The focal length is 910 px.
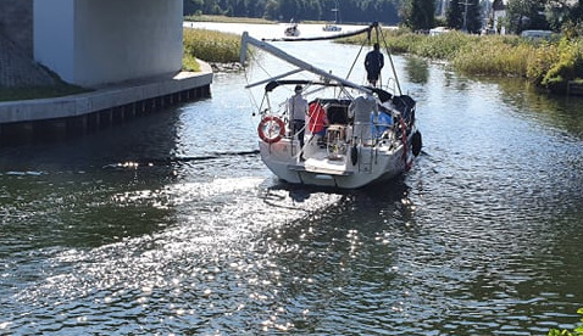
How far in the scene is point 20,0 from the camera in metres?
34.7

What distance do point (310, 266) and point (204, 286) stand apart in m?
2.46

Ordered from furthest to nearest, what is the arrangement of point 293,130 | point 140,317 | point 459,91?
point 459,91 → point 293,130 → point 140,317

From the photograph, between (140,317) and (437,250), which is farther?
(437,250)

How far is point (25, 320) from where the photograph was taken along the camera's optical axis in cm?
1337

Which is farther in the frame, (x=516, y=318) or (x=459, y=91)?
(x=459, y=91)

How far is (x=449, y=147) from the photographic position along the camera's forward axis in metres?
31.3

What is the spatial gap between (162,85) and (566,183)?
773 inches

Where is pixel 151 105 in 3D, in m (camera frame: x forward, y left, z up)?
(38.60, 5.91, 2.65)

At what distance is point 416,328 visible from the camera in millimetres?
13873

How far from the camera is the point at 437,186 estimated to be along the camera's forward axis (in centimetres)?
2469

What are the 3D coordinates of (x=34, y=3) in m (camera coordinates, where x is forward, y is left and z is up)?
(34.40, 9.67, 6.22)

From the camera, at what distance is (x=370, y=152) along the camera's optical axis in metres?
23.1

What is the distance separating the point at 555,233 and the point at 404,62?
5505 cm

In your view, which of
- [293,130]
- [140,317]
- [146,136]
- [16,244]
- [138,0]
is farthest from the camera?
[138,0]

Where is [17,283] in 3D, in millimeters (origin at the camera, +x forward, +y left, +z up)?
(15017, 4519, -1902)

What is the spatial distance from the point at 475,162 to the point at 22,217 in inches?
583

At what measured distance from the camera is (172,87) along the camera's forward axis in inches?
1615

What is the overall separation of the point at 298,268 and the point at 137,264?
292cm

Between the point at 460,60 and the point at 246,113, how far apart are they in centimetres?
3453

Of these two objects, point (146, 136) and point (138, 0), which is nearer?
point (146, 136)

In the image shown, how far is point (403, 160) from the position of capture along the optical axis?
25.3m

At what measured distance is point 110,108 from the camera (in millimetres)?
33743
